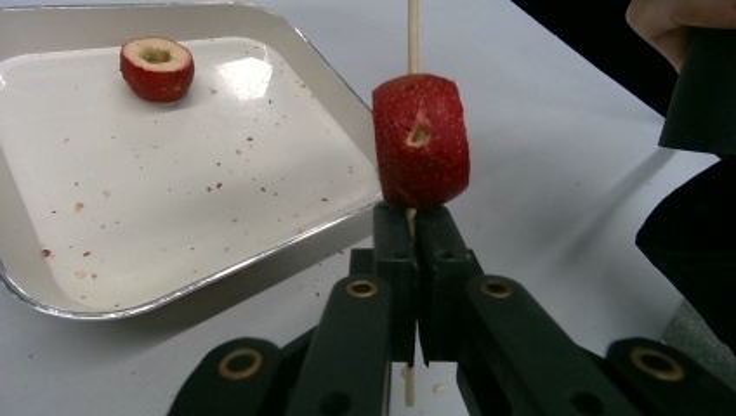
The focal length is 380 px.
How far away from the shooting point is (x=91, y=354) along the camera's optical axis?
0.367 ft

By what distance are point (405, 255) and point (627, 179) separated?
0.882 feet

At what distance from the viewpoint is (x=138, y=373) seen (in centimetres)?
11.3

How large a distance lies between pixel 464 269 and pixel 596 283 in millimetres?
164

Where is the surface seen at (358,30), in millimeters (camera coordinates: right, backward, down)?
(-7, -277, -131)

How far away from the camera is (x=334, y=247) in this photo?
0.527ft

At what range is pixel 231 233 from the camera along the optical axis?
5.76 inches

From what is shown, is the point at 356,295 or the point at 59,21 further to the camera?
the point at 59,21

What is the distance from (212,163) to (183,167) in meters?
0.012

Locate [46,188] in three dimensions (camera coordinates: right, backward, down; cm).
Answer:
(-11.5, -13.3, -0.7)

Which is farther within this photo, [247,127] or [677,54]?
[247,127]

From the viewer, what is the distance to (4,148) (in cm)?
13.7

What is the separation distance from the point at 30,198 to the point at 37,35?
0.277 ft

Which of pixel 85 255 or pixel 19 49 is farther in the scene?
pixel 19 49

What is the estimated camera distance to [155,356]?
0.383 feet

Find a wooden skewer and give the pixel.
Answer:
(414, 33)

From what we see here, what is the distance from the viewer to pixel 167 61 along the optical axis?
171 millimetres

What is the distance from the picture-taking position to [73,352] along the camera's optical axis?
0.111 m
